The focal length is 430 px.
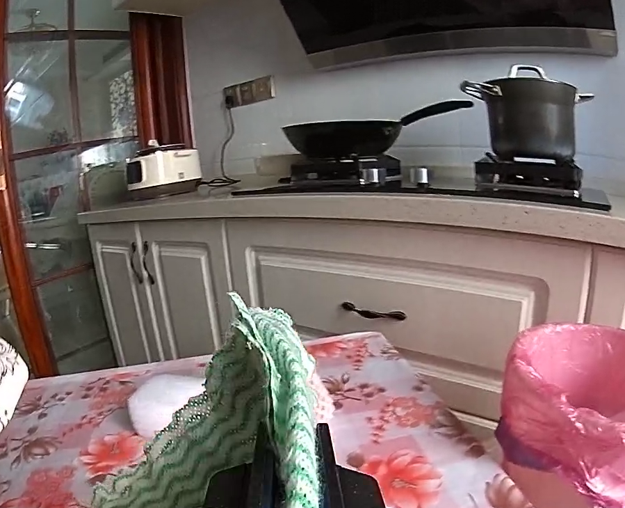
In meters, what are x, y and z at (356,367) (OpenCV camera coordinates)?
(0.059, 0.148, 0.553)

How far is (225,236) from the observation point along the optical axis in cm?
97.4

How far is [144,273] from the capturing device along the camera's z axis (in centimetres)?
123.4

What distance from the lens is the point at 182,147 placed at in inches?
61.18

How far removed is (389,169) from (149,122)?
3.917ft

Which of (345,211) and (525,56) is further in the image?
(525,56)

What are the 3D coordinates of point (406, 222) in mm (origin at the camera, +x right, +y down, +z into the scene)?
(154, -55, 697)

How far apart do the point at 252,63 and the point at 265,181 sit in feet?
1.93

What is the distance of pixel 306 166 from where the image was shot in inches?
41.89

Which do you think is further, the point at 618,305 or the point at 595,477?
the point at 618,305

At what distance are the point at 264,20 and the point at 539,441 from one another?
1605 mm

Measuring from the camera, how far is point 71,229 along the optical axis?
157.2 cm

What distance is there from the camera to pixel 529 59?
38.58 inches

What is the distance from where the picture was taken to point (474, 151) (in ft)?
3.78

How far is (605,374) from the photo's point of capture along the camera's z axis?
447 mm

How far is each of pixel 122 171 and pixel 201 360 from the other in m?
1.43

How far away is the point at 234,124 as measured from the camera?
166.9 centimetres

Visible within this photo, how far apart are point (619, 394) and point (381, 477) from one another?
35.3 centimetres

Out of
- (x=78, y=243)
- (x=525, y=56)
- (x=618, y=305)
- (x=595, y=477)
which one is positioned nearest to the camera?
(x=595, y=477)

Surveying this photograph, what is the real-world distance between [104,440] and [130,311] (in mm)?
1039

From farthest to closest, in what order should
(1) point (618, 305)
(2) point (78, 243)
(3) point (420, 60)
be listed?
(2) point (78, 243) > (3) point (420, 60) > (1) point (618, 305)

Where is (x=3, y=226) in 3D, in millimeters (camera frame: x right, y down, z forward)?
(-1104, -152, 1265)

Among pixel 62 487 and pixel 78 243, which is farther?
pixel 78 243
